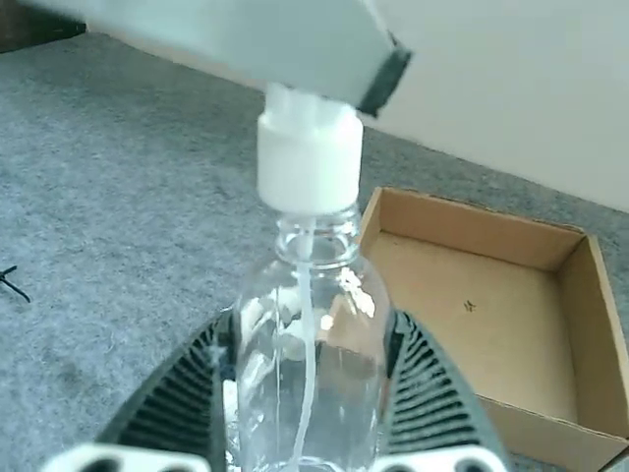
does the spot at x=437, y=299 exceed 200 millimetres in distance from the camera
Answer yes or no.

yes

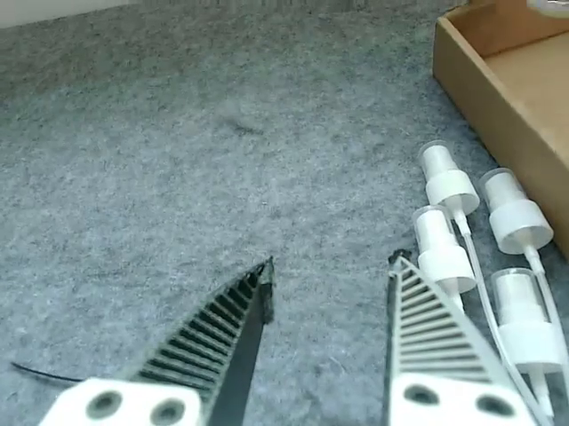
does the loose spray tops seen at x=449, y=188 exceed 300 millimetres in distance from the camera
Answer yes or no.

no

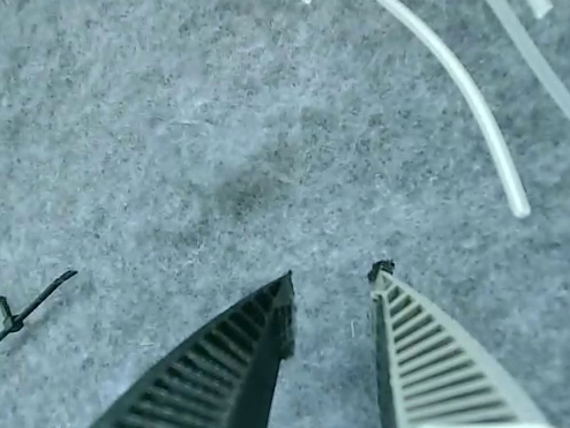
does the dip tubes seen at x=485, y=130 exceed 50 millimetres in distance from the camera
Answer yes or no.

yes

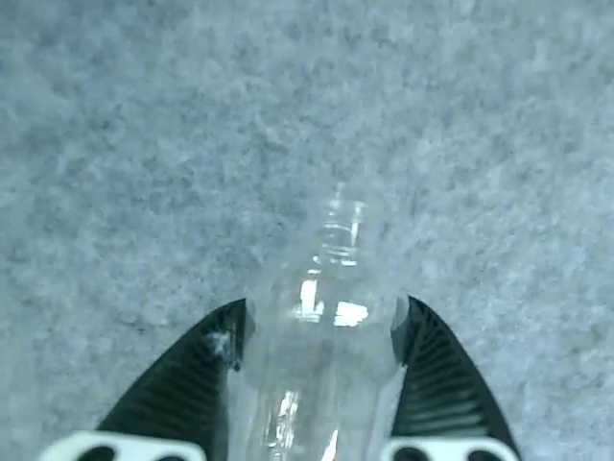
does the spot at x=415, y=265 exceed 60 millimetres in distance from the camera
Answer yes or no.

yes

